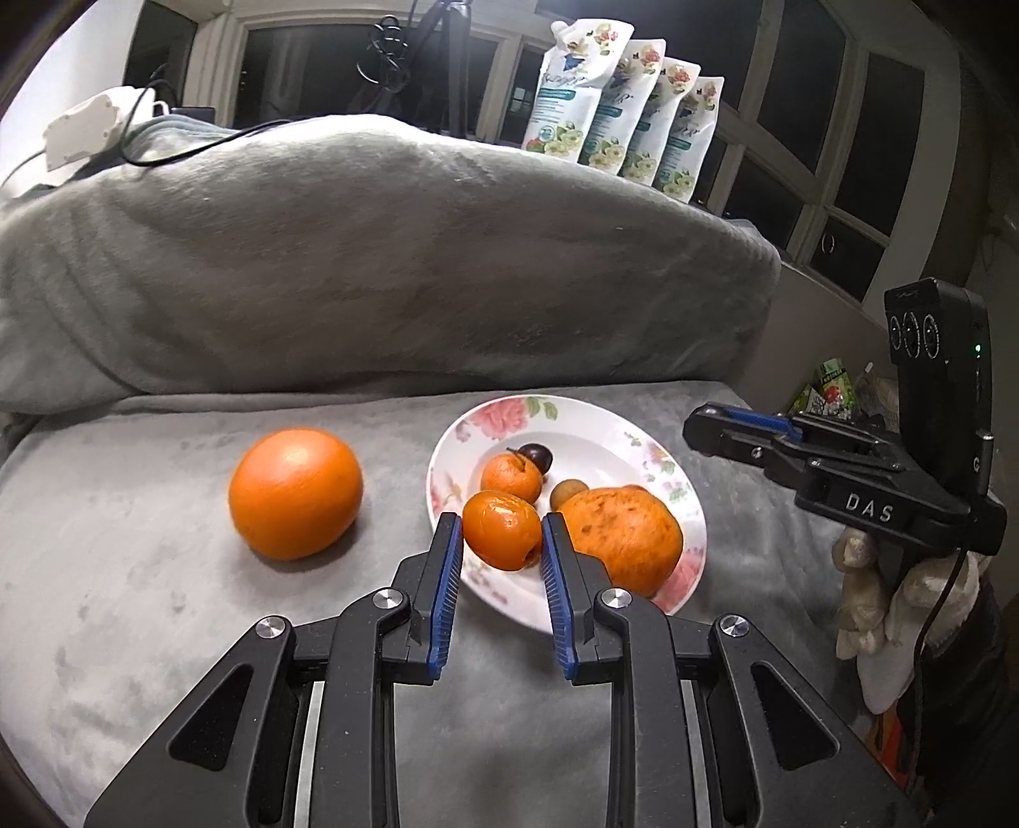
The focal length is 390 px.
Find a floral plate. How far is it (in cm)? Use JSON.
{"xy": [598, 427], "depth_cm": 28.9}
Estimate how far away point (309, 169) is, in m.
0.17
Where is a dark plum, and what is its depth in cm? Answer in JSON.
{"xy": [535, 455], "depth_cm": 25.3}
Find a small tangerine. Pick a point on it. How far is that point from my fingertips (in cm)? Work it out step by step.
Where the fingertips would meet: at (501, 525), depth ≈ 13.1 cm
Small tangerine: at (511, 478), depth ≈ 22.3 cm
Forward = object depth - fingertip depth = 22.3 - 13.1 = 9.2 cm
Right of the fingertips ≈ 0.6 cm
Down from the fingertips ≈ -0.3 cm
Distance = sqrt(forward^2 + right^2 + down^2) = sqrt(9.2^2 + 0.6^2 + (-0.3)^2) = 9.2 cm
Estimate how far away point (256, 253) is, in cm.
19.0
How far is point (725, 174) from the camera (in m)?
1.05
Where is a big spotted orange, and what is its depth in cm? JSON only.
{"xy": [621, 538], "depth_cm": 16.5}
